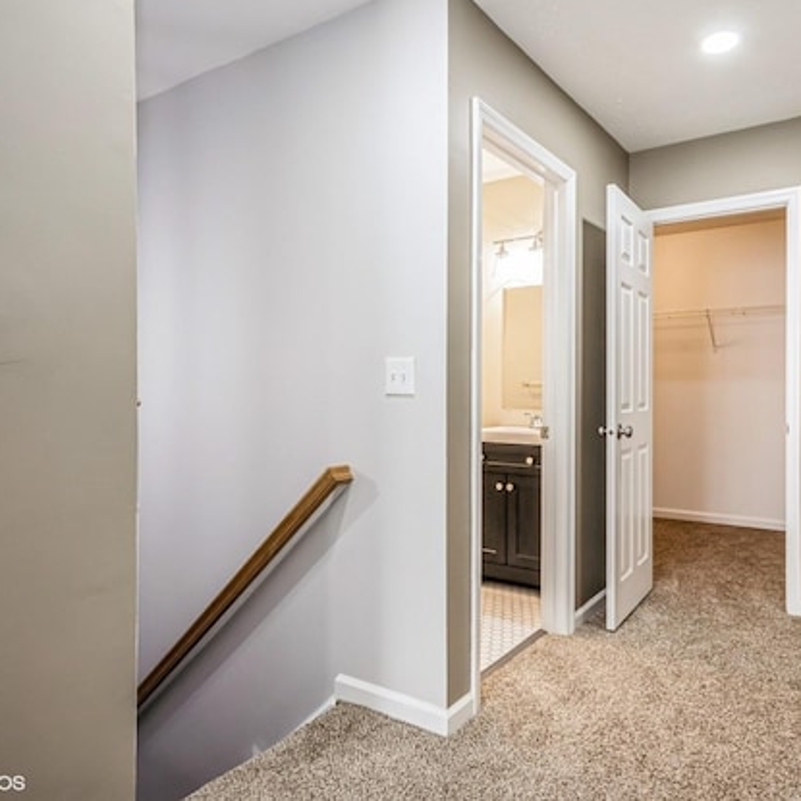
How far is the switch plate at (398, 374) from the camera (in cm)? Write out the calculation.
Opposite edges: (399, 356), (399, 396)
Physical size ≈ 13.7 cm
Apparent size = 396 − 356 = 40 px
Focal length ≈ 610 px
Distance from the camera = focal length × physical size ÷ apparent size = 610 × 13.7 ÷ 40 = 208.9 cm
